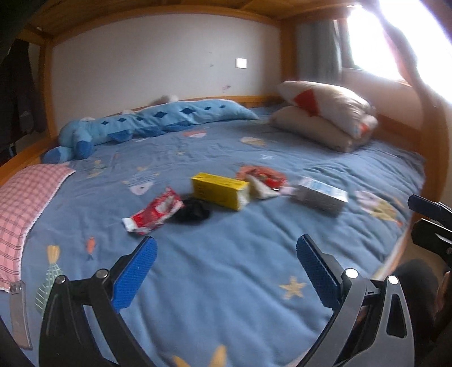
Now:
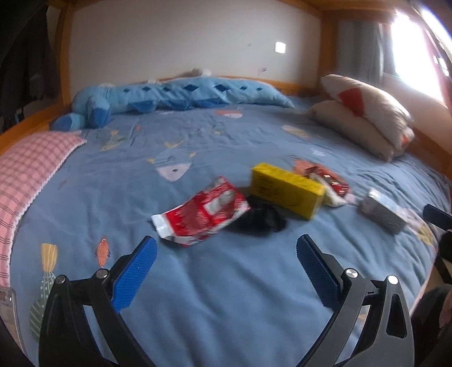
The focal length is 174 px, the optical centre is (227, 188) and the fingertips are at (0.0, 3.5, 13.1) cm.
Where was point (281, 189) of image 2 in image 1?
[211, 190]
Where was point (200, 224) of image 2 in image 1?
[152, 220]
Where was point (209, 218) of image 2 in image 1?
[158, 215]
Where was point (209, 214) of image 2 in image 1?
[158, 212]
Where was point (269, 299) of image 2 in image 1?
[194, 266]
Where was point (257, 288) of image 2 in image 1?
[185, 258]
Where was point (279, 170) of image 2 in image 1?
[212, 176]
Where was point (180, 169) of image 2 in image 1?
[146, 186]
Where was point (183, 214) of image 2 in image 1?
[143, 215]
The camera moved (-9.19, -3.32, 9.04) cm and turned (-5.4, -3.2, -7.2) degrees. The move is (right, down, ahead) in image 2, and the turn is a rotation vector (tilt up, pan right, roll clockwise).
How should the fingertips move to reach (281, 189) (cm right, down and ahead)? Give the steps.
In image 1: (211, 190)
Lens distortion: small
Without the rotation = (211, 190) rotated by (5.4, 3.2, 7.2) degrees = (222, 172)
Shift in x = 222 - 281 = -59 px
Pixels from centre = 222 - 227 = -5 px
Depth = (focal length × move right - pixels from centre × move ahead) / shift = (174 × (-9.19) - (-5) × 9.04) / (-59) = (-1599.06 - (-45.2)) / (-59) = -1553.86 / (-59) = 26.3 cm
Right of the camera ≈ 8.4 cm
Down from the camera ≈ 0.1 cm
Offset = (right, down, depth) - fingertips = (8.4, 0.1, 26.3) - (0.0, 3.5, 13.1) = (8.4, -3.4, 13.2) cm
Between the fingers? no
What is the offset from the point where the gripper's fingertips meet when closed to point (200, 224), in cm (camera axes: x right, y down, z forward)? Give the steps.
In image 1: (152, 220)
Lens distortion: too large to triangulate
Depth by eye ≈ 22.1 cm
Right of the camera = (x - centre x) × depth / focal length = (200 - 227) × 22.1 / 174 = -3.4 cm
Down from the camera = (y - centre y) × depth / focal length = (224 - 188) × 22.1 / 174 = 4.6 cm
Offset = (right, down, depth) - fingertips = (-3.4, 4.6, 22.1) - (0.0, 3.5, 13.1) = (-3.4, 1.1, 9.0) cm
Between the fingers? no
